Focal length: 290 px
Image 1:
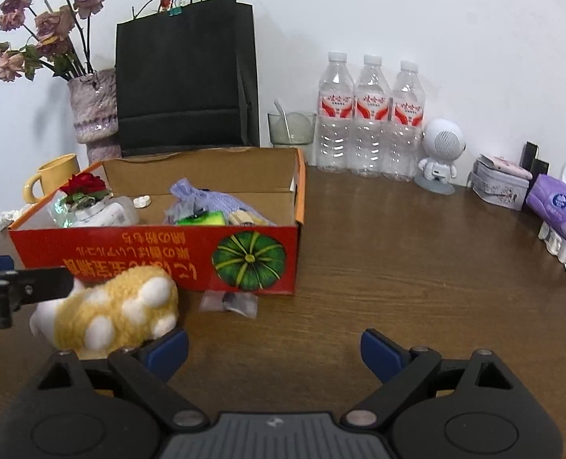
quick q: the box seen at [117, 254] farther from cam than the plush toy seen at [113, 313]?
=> yes
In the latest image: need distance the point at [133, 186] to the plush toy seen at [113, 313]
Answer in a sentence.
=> The actual distance between the point at [133, 186] and the plush toy seen at [113, 313] is close to 13.1 inches.
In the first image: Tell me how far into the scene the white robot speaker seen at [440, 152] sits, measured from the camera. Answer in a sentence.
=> The camera is separated from the white robot speaker seen at [440, 152] by 18.0 inches.
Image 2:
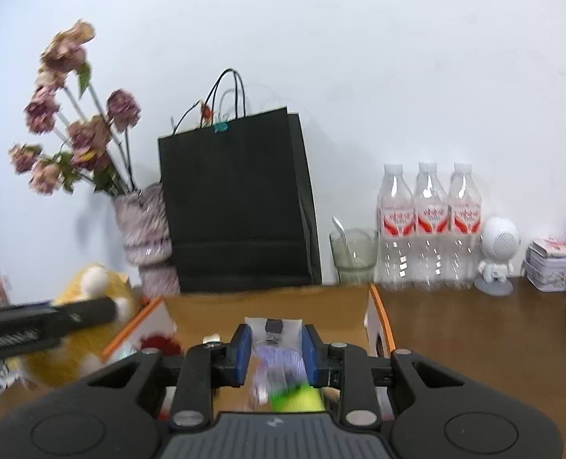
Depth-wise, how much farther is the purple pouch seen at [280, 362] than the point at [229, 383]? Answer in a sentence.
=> Relative to the camera, the purple pouch seen at [280, 362] is deeper than the point at [229, 383] by 8.1 inches.
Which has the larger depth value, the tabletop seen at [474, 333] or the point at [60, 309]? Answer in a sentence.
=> In this photo, of the tabletop seen at [474, 333] and the point at [60, 309], the more distant one is the tabletop seen at [474, 333].
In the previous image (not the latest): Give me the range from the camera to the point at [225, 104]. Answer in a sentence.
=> The z-distance from the camera to the point at [225, 104] is 17.1 inches.
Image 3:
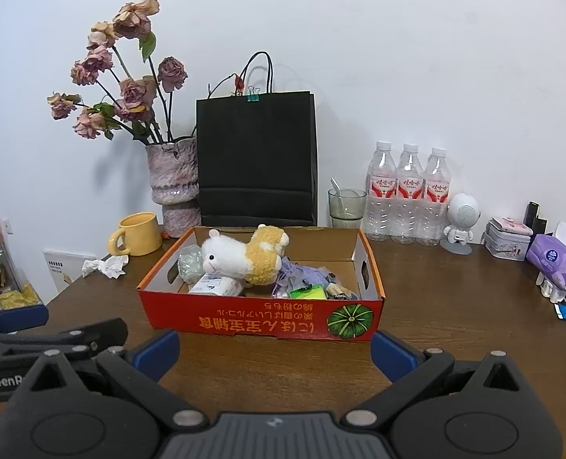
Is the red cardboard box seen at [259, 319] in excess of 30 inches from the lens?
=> no
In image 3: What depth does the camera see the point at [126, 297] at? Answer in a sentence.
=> The point at [126, 297] has a depth from the camera of 18.4 inches.
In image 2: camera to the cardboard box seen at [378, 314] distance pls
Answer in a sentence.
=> The camera is separated from the cardboard box seen at [378, 314] by 12.8 inches.
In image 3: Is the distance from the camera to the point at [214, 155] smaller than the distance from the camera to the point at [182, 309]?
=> no
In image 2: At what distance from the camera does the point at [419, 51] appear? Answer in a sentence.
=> The depth at the point at [419, 51] is 16.2 inches.
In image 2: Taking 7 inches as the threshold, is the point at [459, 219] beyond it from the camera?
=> yes
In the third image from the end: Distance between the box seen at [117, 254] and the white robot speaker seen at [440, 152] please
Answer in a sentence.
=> distance from the box seen at [117, 254] to the white robot speaker seen at [440, 152] is roughly 19.9 inches
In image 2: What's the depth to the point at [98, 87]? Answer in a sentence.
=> The depth at the point at [98, 87] is 23.1 inches.
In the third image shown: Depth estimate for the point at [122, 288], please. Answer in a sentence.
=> From the lens, the point at [122, 288] is about 19.5 inches away.
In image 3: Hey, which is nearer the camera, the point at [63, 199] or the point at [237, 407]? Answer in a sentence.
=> When the point at [63, 199] and the point at [237, 407] are compared by distance to the camera, the closer is the point at [237, 407].
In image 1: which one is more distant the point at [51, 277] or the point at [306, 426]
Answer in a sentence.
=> Given the point at [51, 277] and the point at [306, 426], the farther one from the lens is the point at [51, 277].
